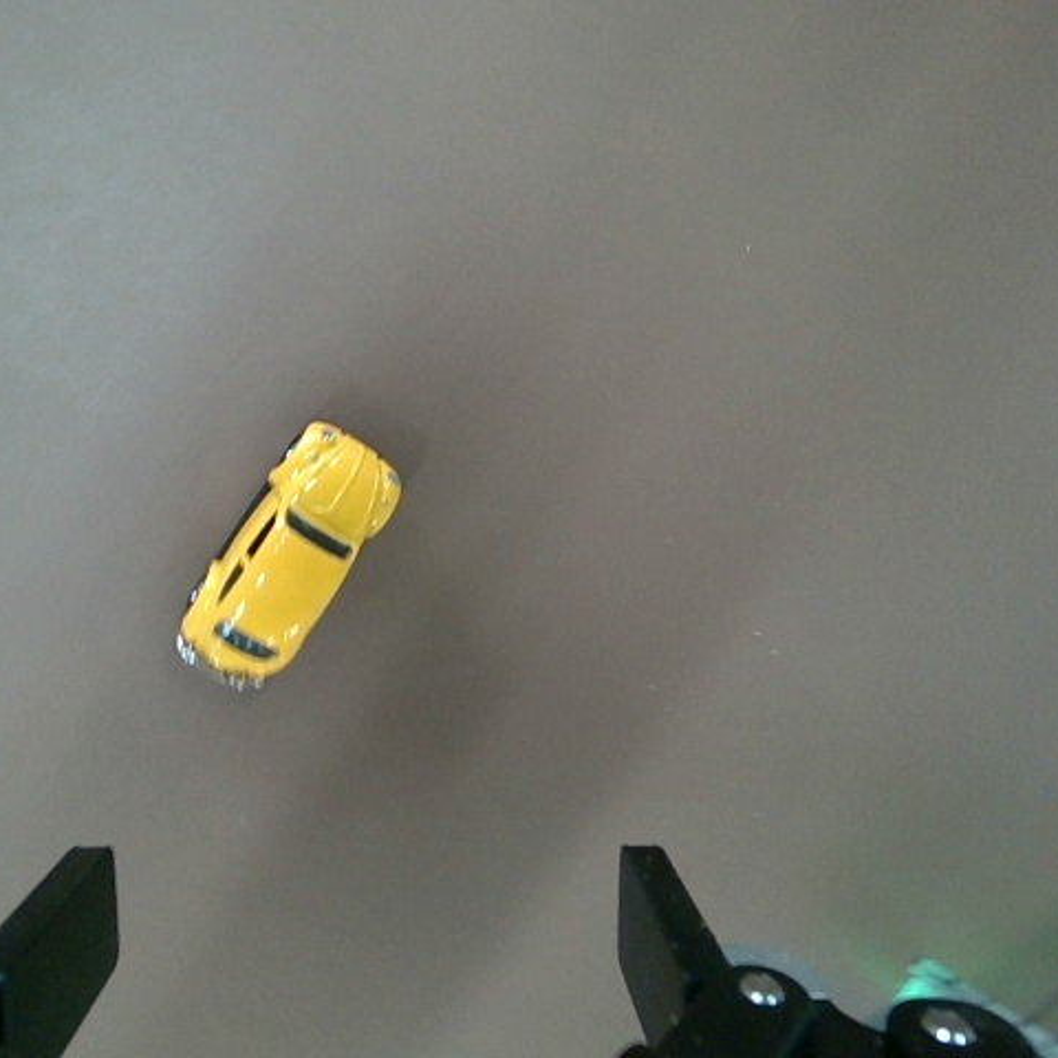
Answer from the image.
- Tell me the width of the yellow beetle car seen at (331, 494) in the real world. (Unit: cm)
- about 4.6 cm
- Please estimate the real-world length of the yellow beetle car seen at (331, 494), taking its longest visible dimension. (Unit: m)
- about 0.109 m
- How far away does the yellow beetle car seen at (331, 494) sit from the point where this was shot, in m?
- about 0.328 m
